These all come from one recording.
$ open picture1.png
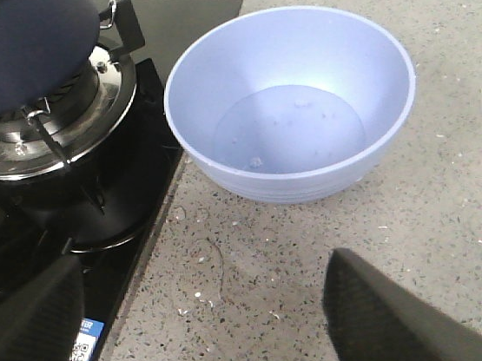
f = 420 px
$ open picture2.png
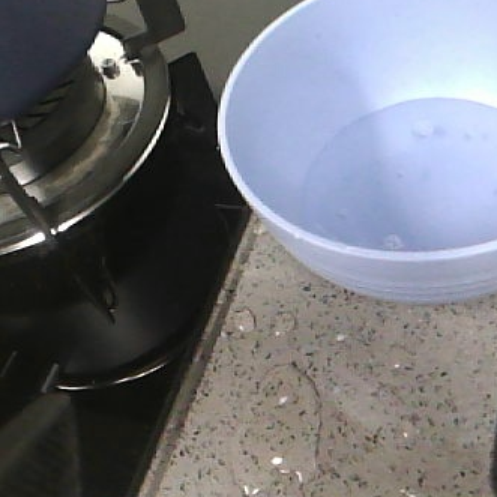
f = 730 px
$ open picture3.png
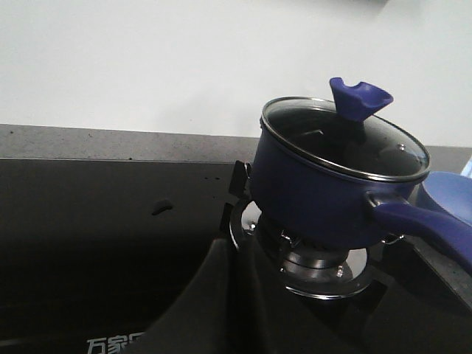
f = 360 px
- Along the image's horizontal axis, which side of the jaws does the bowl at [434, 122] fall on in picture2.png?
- Right.
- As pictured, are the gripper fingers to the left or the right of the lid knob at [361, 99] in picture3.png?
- Left.
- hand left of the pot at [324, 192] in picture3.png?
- Yep.
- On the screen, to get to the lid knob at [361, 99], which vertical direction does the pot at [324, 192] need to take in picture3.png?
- Up.
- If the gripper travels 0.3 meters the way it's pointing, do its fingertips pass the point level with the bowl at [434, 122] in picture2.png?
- Yep.
